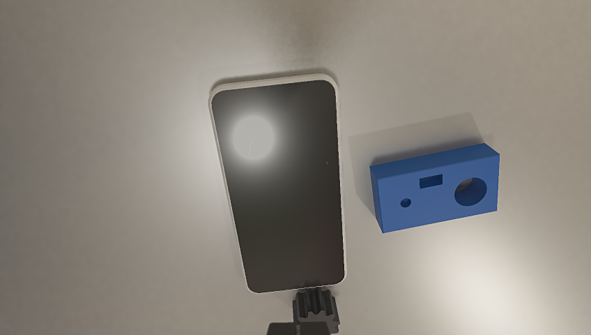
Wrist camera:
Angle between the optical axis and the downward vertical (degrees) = 26
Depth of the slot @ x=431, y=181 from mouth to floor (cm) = 0.7
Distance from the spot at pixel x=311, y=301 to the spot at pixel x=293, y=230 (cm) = 5.9
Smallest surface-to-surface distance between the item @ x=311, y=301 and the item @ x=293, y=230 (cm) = 0.5
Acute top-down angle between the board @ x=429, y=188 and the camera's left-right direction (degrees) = 11
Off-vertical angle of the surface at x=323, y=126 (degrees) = 90
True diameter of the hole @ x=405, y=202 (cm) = 0.7
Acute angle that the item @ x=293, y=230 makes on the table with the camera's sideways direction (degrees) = 84
